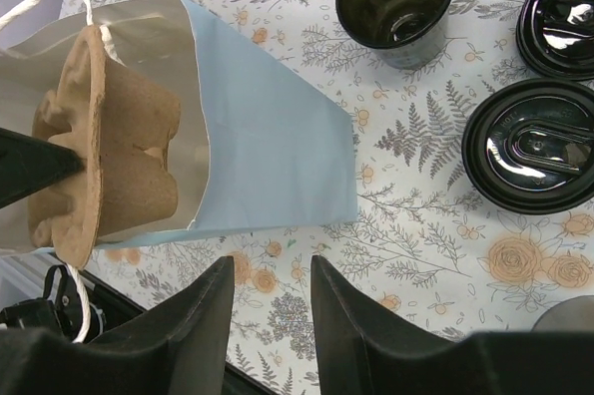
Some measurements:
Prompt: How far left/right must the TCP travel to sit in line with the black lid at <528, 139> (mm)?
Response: right: 163

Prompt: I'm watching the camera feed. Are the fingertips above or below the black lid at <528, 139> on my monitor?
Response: below

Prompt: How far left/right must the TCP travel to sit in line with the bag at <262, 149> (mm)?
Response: left: 7

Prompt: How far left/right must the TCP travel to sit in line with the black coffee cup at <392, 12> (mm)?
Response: right: 114

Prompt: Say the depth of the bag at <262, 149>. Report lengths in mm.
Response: 244

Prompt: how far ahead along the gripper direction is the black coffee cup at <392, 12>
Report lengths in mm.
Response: 313

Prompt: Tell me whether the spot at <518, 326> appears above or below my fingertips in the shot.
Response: below

